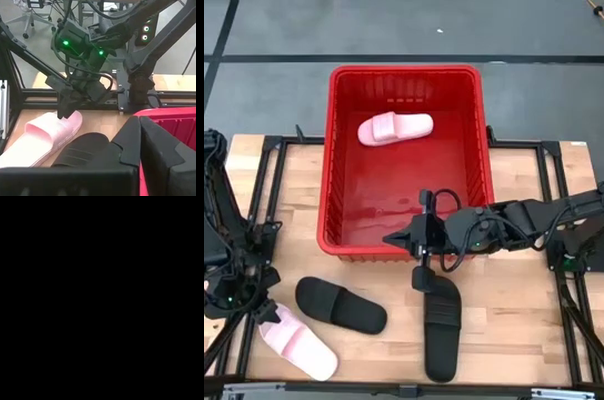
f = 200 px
What depth would a depth sensor at the camera report for the point at 20,76?
a. 0.652m
b. 0.187m
c. 0.349m
d. 1.219m
Answer:
a.
Q: distance between the point at 182,69 and the slide at 45,134?
a. 4.338m
b. 8.976m
c. 2.097m
Answer:
c.
Which has more distance from the camera: the point at 11,98 or the point at 75,81?
a. the point at 11,98
b. the point at 75,81
Answer:
a.
If I drew a straight line from the point at 11,98 to the point at 162,72, how long would it be?
a. 0.742m
b. 1.189m
c. 1.906m
Answer:
c.
the depth at the slide at 45,134?
a. 2.095m
b. 1.037m
c. 0.514m
Answer:
c.
